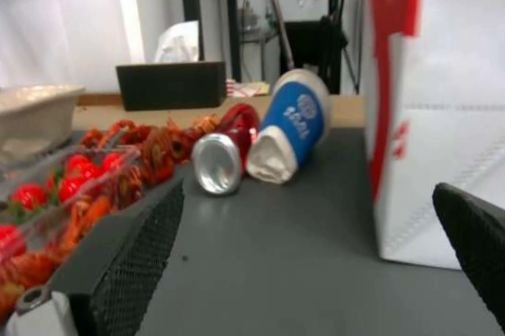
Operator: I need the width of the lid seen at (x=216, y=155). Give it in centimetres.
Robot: 5.4 centimetres
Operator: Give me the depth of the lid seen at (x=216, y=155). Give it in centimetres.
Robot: 34.0 centimetres
